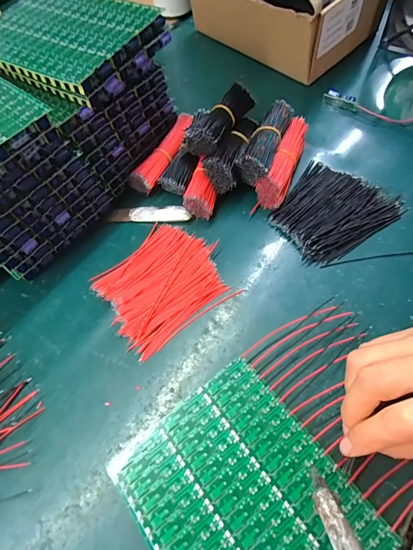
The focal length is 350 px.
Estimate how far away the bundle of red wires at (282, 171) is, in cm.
37.0
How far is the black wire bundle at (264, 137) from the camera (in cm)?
36.3
